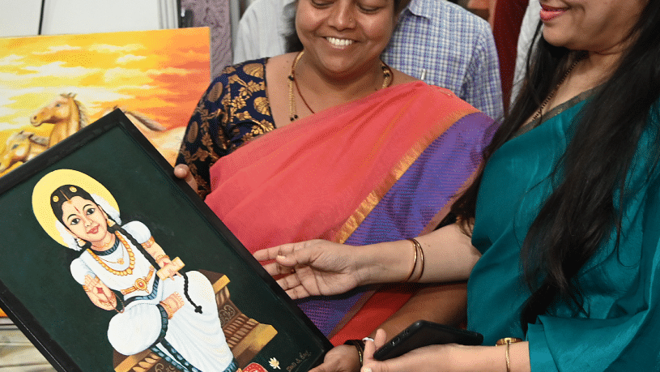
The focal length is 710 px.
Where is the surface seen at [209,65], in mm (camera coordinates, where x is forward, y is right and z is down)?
(2049, -355, -355)

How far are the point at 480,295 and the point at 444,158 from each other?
0.34 metres

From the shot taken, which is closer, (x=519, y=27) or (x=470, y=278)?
(x=470, y=278)

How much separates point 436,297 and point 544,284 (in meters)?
0.38

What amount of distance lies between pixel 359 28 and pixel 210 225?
0.60m

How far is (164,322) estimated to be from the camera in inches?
44.5

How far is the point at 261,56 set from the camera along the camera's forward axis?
2594 millimetres

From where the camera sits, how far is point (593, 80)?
1.21 m

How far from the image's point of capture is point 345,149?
156cm

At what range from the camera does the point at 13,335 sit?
6.26ft

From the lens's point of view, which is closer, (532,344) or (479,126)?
(532,344)

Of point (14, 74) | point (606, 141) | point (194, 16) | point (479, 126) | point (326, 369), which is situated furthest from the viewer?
point (194, 16)

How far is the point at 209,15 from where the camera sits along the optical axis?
8.73 ft

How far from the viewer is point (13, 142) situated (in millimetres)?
2012

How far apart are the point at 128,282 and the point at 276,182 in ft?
1.55

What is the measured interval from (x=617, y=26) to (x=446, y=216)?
0.55 metres

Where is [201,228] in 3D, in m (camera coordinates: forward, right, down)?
(1.27, -0.23, 0.08)

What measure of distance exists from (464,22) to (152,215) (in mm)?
1465

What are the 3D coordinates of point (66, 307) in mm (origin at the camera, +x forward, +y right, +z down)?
(1046, -394, 182)

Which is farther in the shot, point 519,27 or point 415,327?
point 519,27

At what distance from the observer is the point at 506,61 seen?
2.98m

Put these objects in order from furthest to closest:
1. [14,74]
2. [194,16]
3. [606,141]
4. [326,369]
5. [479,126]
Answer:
1. [194,16]
2. [14,74]
3. [479,126]
4. [326,369]
5. [606,141]

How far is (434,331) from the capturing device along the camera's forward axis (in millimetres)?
1158
